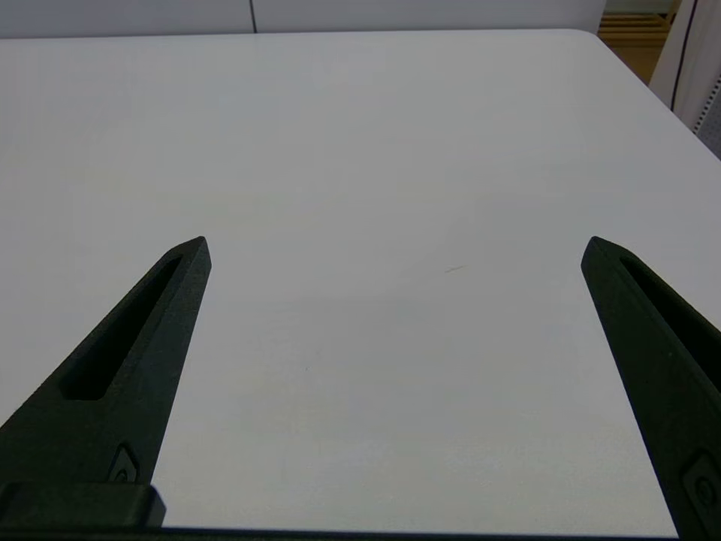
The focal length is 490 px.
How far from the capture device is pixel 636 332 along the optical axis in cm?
10.9

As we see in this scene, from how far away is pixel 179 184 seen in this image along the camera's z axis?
0.403m

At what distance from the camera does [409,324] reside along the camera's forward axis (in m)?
0.307

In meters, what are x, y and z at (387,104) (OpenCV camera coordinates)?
(0.026, -0.165, 0.484)

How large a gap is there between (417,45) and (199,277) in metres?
0.533

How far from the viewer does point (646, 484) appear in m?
0.245

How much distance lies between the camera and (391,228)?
1.198 ft

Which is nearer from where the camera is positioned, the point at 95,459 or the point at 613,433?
the point at 95,459

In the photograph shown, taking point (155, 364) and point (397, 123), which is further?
point (397, 123)

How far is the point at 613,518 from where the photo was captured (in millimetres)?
235

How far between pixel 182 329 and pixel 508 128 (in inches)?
16.20

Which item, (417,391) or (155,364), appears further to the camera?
(417,391)

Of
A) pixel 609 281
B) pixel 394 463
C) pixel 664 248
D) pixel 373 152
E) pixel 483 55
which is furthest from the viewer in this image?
pixel 483 55

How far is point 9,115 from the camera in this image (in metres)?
0.480

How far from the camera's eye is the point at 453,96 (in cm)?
49.3

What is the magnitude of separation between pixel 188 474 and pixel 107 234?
0.204 meters

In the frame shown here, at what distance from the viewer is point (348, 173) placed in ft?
1.349

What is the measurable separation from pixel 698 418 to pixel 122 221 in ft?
1.254

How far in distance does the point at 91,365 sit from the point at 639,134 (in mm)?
493

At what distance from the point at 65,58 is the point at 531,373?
618mm

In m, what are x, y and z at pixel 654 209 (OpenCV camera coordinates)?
(0.227, -0.047, 0.379)

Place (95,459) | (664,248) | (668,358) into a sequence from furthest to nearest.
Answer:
(664,248)
(668,358)
(95,459)

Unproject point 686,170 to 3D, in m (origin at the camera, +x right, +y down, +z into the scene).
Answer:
(0.272, -0.083, 0.410)
